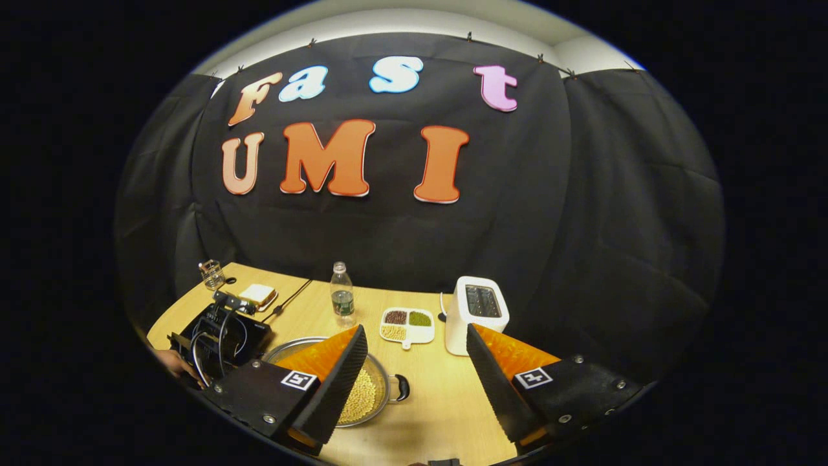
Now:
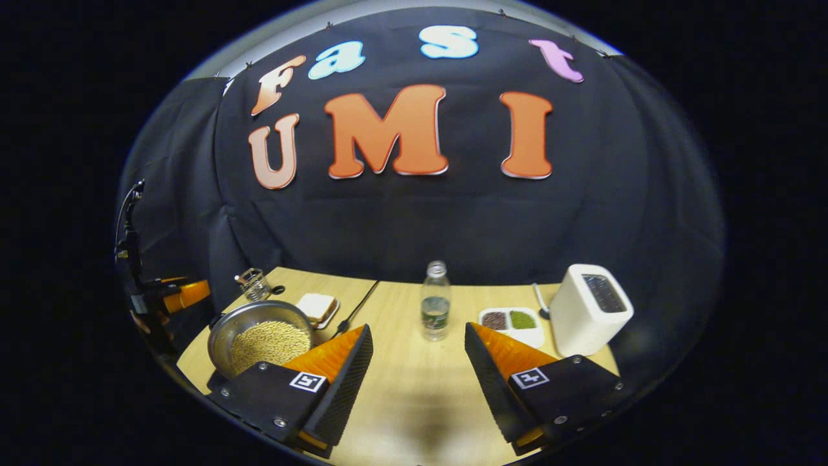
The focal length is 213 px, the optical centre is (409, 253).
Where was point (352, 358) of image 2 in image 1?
on the gripper
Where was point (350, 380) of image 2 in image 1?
on the gripper
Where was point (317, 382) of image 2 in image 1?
on the gripper
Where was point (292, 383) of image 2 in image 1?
on the gripper
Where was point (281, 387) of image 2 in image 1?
on the gripper
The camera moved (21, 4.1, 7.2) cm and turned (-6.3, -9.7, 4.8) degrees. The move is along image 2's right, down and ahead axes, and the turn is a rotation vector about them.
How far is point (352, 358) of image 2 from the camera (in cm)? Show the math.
Match in image 1: it moves with the camera, so can't triangulate
Estimated depth ≈ 9.6 cm
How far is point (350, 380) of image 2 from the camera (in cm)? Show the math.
Match in image 1: it moves with the camera, so can't triangulate
Estimated depth ≈ 8.6 cm
